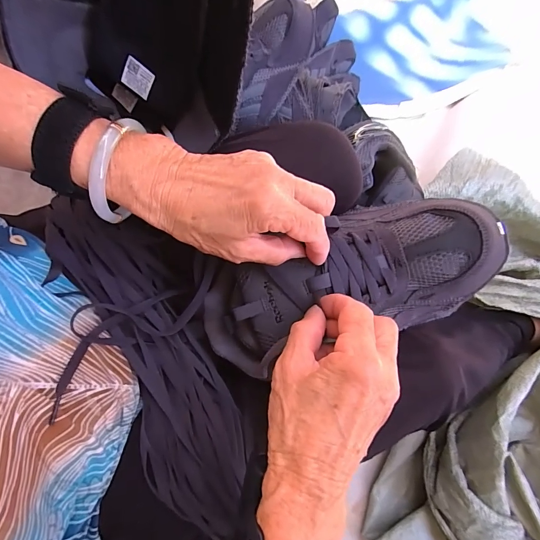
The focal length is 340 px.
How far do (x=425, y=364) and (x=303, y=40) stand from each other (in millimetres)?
400

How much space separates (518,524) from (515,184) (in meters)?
0.538

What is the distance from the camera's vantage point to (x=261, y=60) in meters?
0.418

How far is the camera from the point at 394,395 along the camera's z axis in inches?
7.77

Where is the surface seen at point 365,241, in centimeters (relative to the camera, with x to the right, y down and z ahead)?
(7.5, -2.2, 26.7)

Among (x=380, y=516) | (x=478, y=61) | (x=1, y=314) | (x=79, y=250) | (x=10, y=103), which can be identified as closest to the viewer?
(x=10, y=103)

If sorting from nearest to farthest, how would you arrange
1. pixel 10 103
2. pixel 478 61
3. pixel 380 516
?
pixel 10 103
pixel 380 516
pixel 478 61

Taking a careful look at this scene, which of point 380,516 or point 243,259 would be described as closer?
point 243,259

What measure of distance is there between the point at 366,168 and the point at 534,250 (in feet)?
1.484

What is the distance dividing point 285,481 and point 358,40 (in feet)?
3.031

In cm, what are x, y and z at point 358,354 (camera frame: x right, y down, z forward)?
(4.9, 4.7, 19.0)

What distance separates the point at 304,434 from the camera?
7.22 inches

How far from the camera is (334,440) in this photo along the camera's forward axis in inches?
7.16

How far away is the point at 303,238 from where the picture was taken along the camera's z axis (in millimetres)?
221

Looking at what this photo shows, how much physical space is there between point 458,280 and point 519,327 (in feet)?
1.295

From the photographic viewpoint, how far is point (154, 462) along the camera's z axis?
0.890 feet

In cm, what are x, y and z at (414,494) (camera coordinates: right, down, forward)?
(25.8, 40.1, 60.7)

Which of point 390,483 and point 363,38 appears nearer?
point 390,483

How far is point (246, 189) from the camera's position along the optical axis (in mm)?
200

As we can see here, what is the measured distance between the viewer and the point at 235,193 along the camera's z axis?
20.1 cm

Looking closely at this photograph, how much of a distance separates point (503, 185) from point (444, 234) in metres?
0.458

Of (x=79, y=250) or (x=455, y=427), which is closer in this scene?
(x=79, y=250)

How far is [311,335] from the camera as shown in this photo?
0.723 feet
